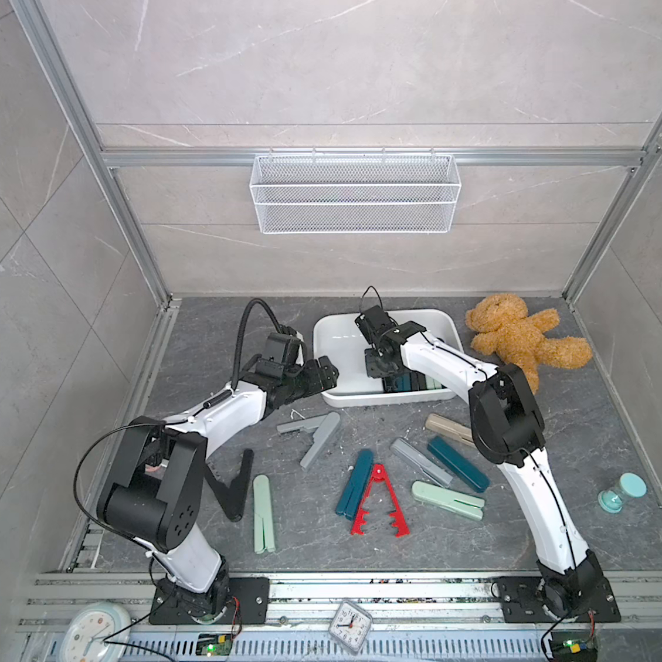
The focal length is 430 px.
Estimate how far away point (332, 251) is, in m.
1.160
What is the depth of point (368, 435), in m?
0.959
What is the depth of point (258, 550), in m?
0.794
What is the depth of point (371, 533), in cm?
82.9
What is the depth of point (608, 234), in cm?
108.2
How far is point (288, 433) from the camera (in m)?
0.956
